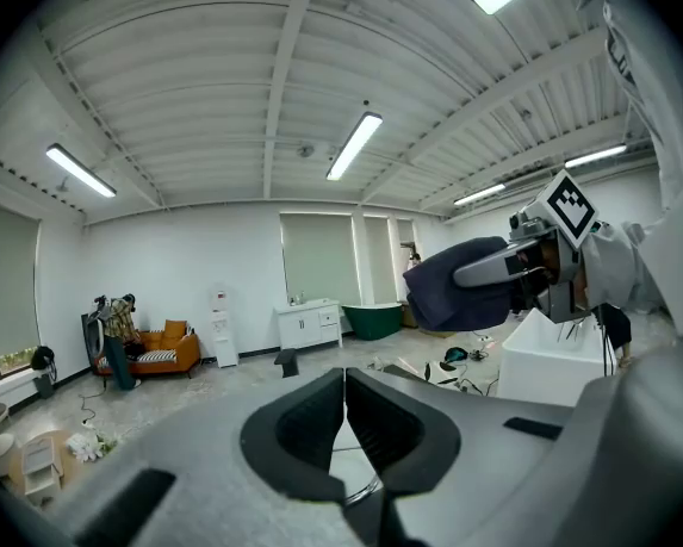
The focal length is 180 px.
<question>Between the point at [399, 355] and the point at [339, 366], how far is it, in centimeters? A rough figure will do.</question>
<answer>84cm</answer>
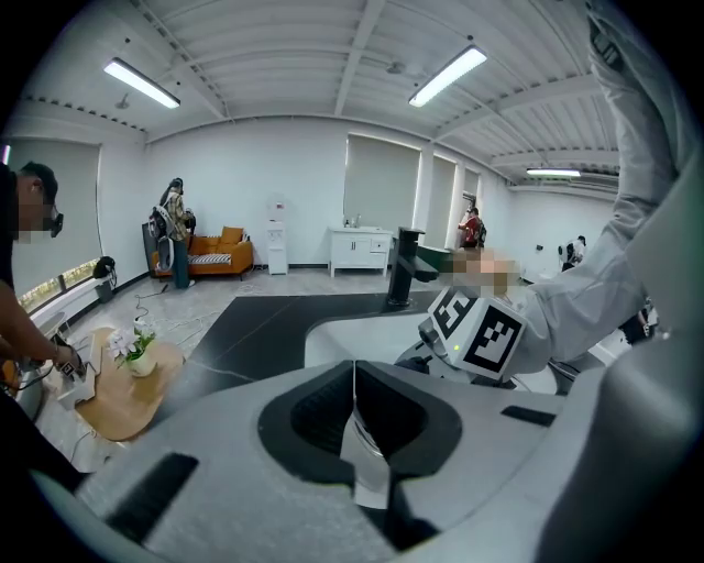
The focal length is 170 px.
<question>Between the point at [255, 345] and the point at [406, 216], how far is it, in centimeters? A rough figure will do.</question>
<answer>346cm</answer>
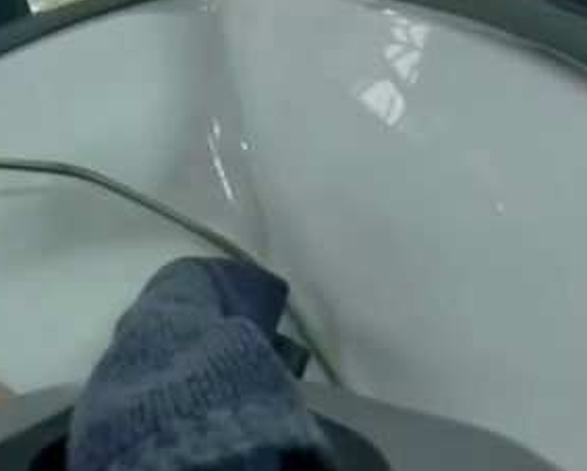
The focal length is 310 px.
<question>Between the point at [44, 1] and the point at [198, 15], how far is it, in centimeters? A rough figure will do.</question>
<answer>387cm</answer>
